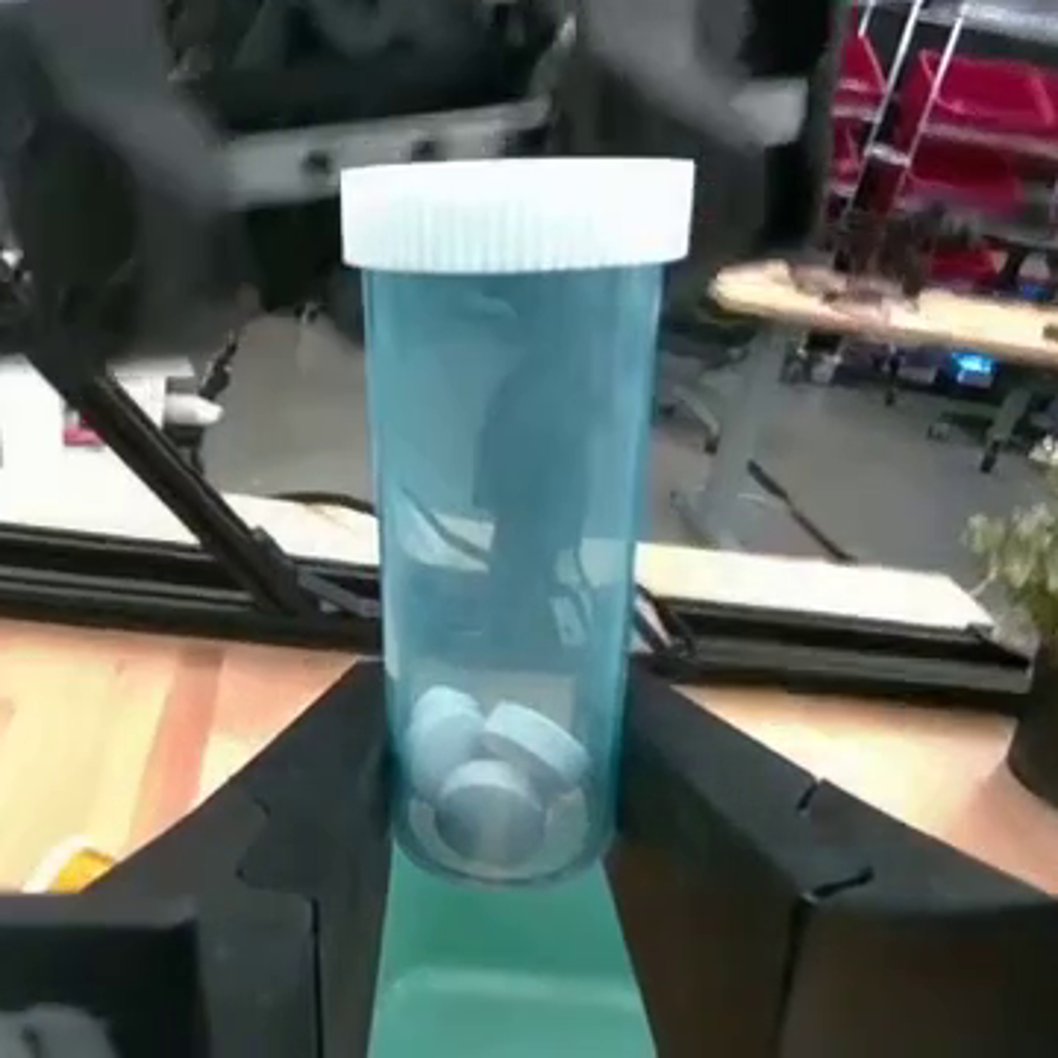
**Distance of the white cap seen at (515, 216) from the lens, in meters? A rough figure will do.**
It's about 0.06 m away.

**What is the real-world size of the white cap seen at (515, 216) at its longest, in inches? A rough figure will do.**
Maybe 1 in.

